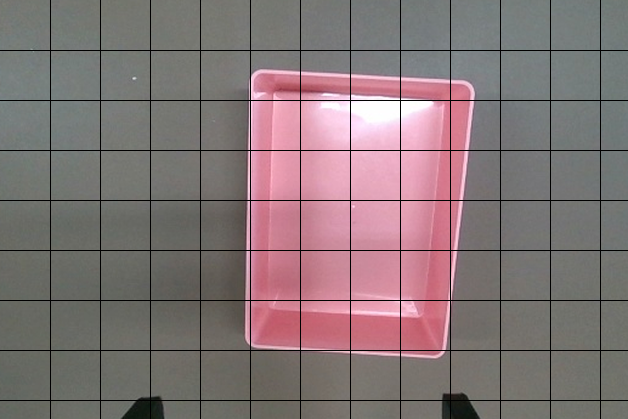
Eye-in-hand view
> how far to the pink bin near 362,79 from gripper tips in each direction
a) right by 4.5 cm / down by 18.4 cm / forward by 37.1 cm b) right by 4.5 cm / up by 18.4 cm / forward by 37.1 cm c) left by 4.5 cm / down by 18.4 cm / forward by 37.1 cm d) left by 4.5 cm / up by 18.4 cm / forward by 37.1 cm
b
